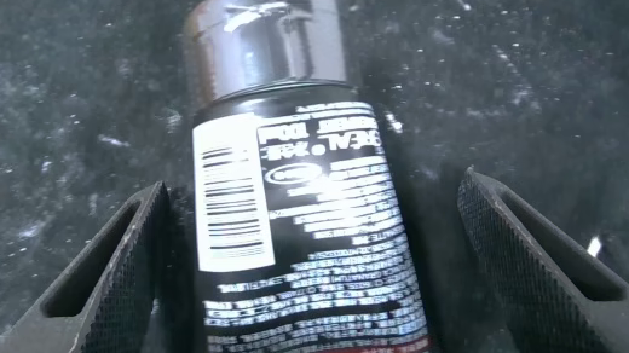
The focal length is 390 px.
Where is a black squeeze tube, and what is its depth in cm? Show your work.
Location: (316, 341)
Edge pixels: (196, 203), (394, 197)
Apparent size = √((394 − 196)² + (203 − 197)²) = 198 px
Real size ≈ 5.0 cm
Distance = focal length × real size / apparent size = 390 × 5.0 / 198 = 9.8 cm
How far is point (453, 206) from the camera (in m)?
0.128
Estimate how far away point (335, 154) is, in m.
0.090
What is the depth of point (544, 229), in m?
0.092
